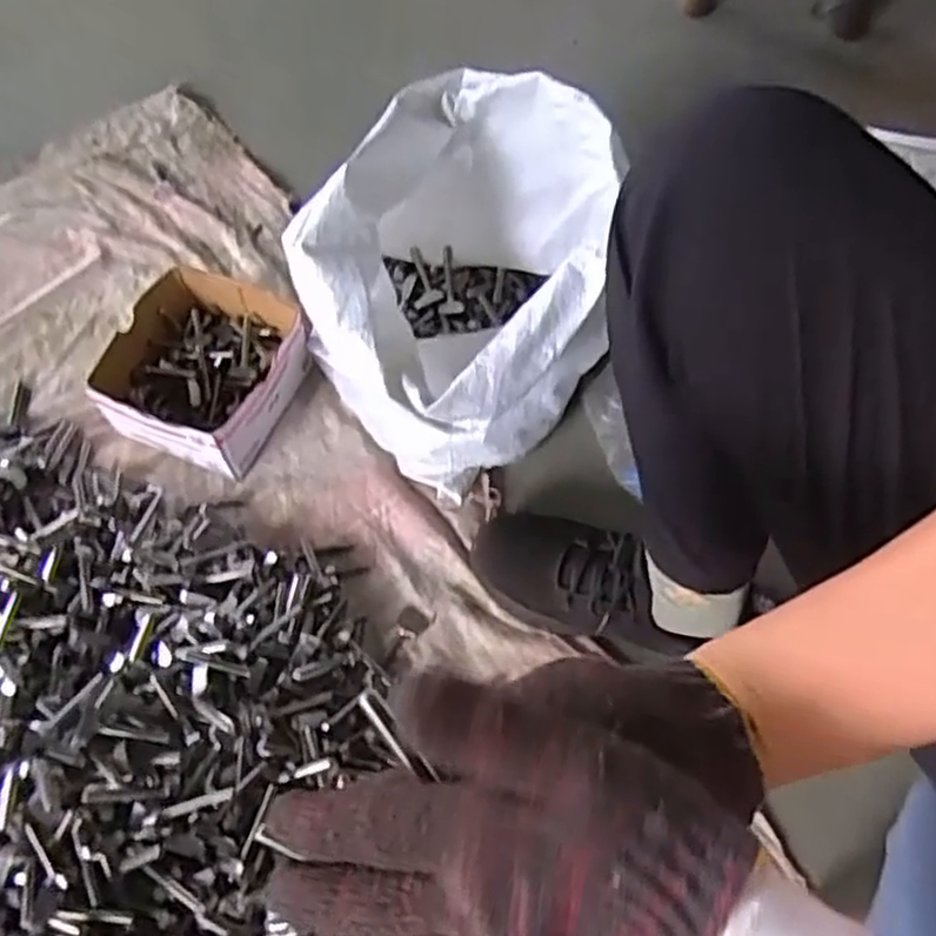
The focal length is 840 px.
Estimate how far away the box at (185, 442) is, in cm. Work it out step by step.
Edge pixels: (253, 285), (154, 449)
Real size ≈ 17.0 cm
Size in the image = √((253 - 154)² + (449 - 285)²) = 192 px
Distance from the camera = focal length · real size / size in the image = 840 · 17.0 / 192 = 74.4 cm
